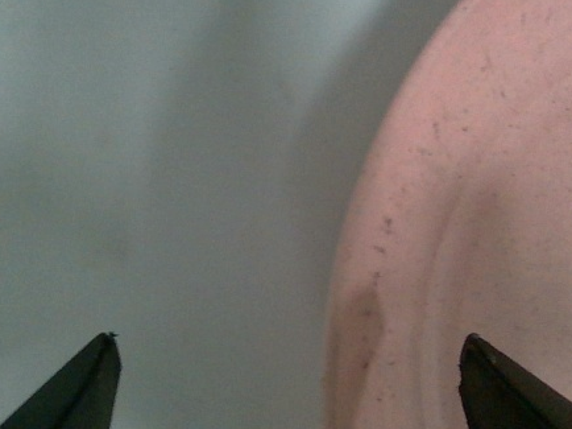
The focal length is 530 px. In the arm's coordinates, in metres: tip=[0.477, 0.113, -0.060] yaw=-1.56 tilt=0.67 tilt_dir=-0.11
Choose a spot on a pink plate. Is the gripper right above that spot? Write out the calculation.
Pink plate: pixel (498, 222)
Going straight down, the gripper lands at: (263, 333)
Error right in the image: about 0.051 m
Error up in the image: about 0.025 m
Image right, in the arm's axes = (cos(yaw), sin(yaw)) = (cos(-1.56), sin(-1.56)) = (0.011, -1.000)
Image up, in the arm's axes = (-sin(yaw), cos(yaw)) = (1.000, 0.011)
Move = error right * image right + error up * image up = 0.051 * (0.011, -1.000) + 0.025 * (1.000, 0.011) = (0.026, -0.051) m
New position = tip + move = (0.477, 0.113) + (0.026, -0.051) = (0.503, 0.062) m
Distance to move = sqrt(0.026^2 + (-0.051)^2) = 0.057 m
Lined up (within 0.02 m)? 0.057 >= 0.02, so no
